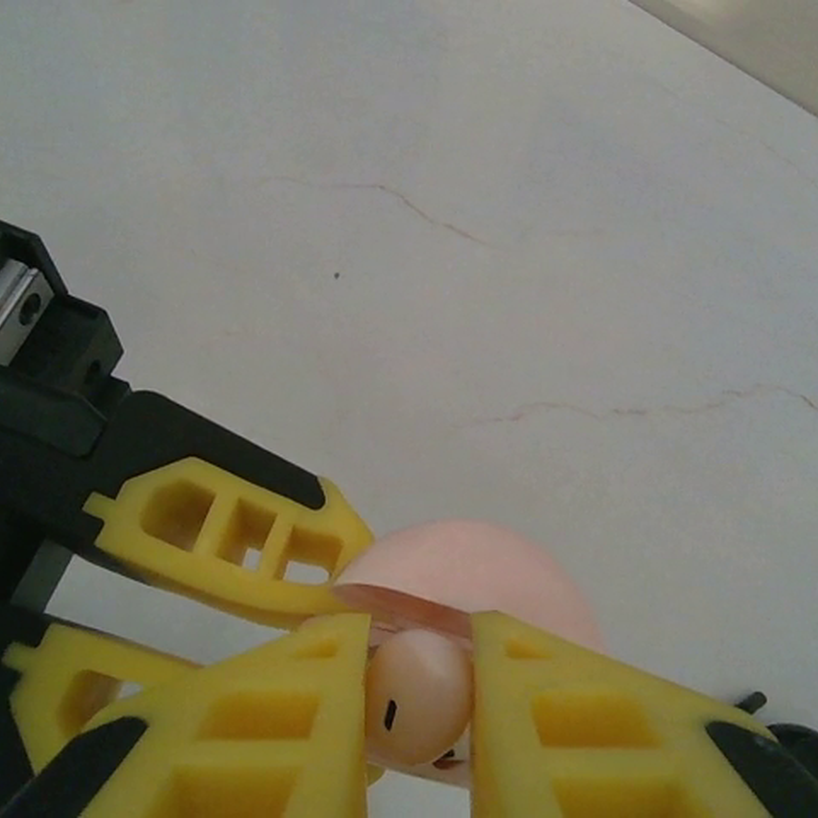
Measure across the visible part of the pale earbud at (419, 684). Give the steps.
True size: about 1.6 cm
Edge pixels: (419, 631), (419, 762)
Size in pixels = 762 - 631 = 131 px
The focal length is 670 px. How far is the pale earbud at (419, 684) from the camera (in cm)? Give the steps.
Depth = focal length * true size / size in pixels = 670 * 1.6 / 131 = 8.2 cm
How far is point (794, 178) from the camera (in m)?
0.435
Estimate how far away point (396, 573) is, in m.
0.100
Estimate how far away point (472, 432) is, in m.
0.310
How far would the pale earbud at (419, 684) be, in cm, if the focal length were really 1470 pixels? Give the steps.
Depth = focal length * true size / size in pixels = 1470 * 1.6 / 131 = 18.0 cm
